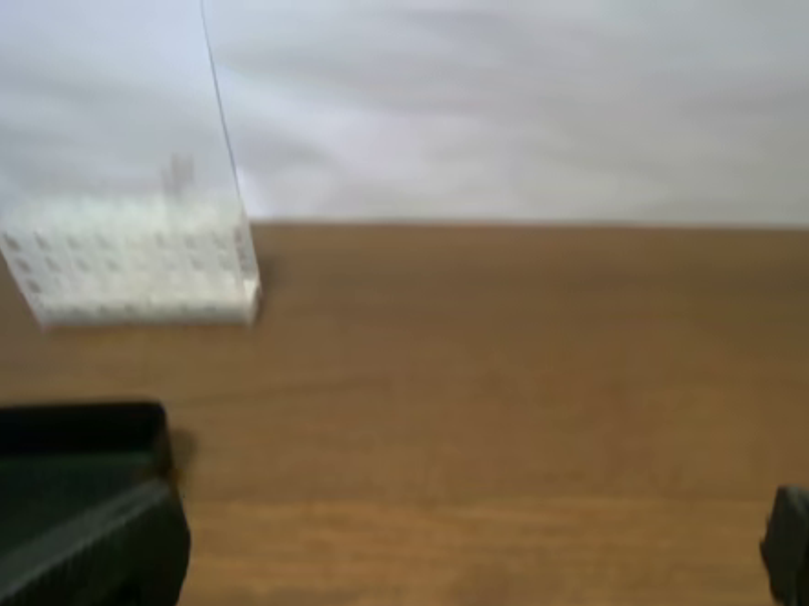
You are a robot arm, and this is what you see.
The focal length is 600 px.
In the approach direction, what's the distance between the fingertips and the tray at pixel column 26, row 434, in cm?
22.7

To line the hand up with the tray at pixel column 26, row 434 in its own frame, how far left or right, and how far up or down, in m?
0.291 left and 0.163 down

